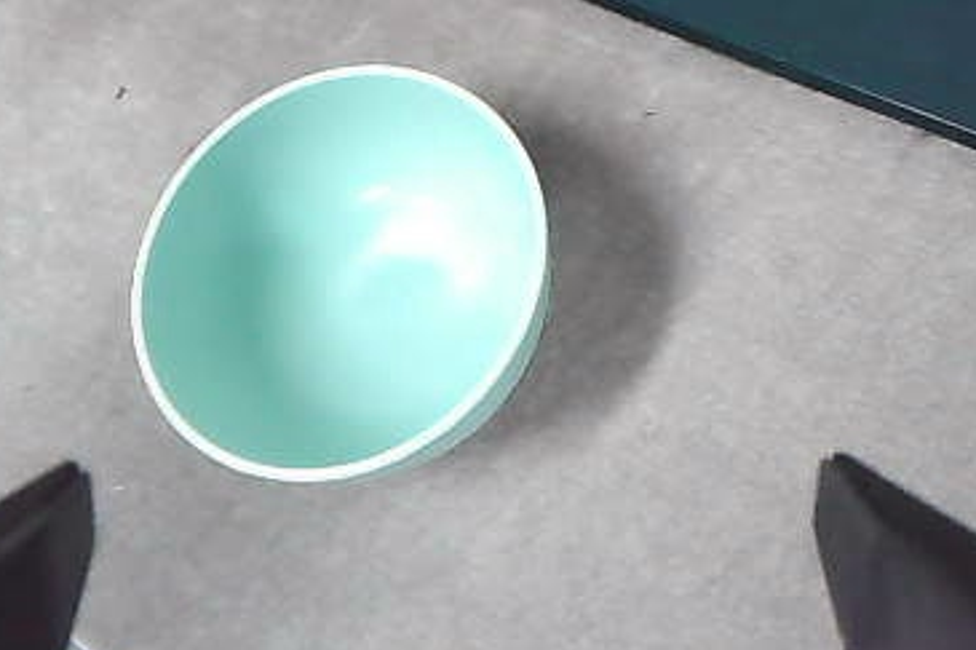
Question: Which way should a virtual pan shift the view, right or left, so that the bowl at pixel (340, 290) drifts toward the edge?
Answer: right

Question: Nudging the bowl at pixel (340, 290) so it sits further from the image's vertical centre line means moving it which way, right or left?
Answer: left

